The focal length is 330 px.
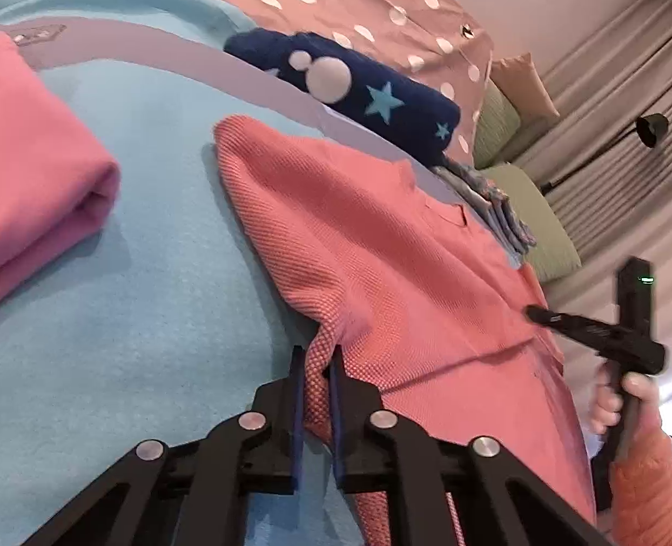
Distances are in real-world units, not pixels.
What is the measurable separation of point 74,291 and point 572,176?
5.337 ft

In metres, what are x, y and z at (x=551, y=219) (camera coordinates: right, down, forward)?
(0.838, -0.204, 1.081)

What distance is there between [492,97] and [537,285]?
1092 millimetres

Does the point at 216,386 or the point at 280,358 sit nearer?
the point at 216,386

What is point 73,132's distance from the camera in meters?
0.08

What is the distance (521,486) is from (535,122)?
1.74 m

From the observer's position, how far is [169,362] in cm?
8.6

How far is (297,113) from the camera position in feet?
0.78

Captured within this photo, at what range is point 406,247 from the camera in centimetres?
19.1

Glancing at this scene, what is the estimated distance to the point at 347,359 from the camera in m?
0.12

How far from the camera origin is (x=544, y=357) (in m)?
0.32

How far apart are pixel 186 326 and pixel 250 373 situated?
26 mm

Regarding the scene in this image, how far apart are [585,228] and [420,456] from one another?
4.805 ft

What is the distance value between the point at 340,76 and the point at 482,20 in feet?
3.68

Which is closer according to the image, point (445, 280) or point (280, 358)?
point (280, 358)

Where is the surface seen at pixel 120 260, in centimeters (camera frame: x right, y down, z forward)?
(-6.8, -0.4, 9.0)

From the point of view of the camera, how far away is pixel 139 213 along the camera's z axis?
0.10 meters

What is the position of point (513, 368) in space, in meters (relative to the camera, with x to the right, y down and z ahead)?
(0.150, 0.080, 0.243)

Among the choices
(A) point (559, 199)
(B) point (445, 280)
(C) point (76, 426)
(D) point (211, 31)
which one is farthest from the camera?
(A) point (559, 199)

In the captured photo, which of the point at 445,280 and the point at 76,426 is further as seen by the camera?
the point at 445,280

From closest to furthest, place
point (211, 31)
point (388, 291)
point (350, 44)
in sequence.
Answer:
point (388, 291) < point (211, 31) < point (350, 44)

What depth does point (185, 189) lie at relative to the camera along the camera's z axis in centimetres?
12.4

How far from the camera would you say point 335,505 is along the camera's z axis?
0.306 ft
